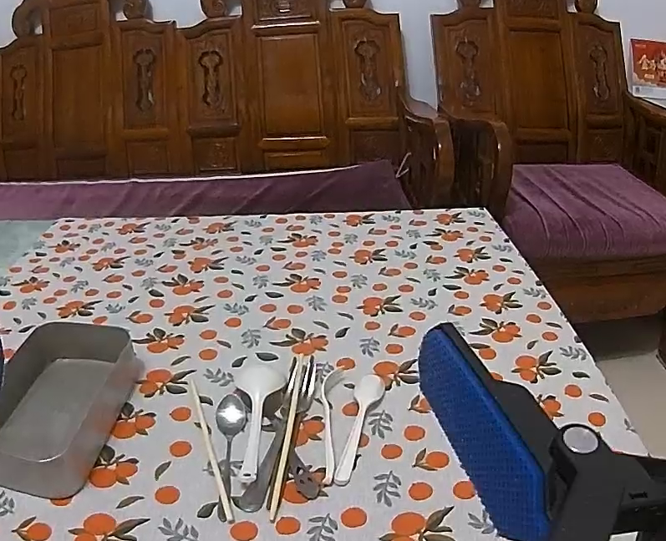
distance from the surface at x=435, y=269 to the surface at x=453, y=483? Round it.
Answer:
approx. 39 cm
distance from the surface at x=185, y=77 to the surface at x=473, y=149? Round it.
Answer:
approx. 91 cm
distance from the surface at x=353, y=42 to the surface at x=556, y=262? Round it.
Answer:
approx. 89 cm
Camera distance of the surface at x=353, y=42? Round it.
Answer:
approx. 146 cm
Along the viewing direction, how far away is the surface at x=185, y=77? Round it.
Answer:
approx. 147 cm
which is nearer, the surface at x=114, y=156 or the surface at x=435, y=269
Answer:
the surface at x=435, y=269
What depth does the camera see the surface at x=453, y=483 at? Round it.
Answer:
approx. 42 cm
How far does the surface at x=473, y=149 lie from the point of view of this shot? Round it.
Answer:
approx. 117 cm
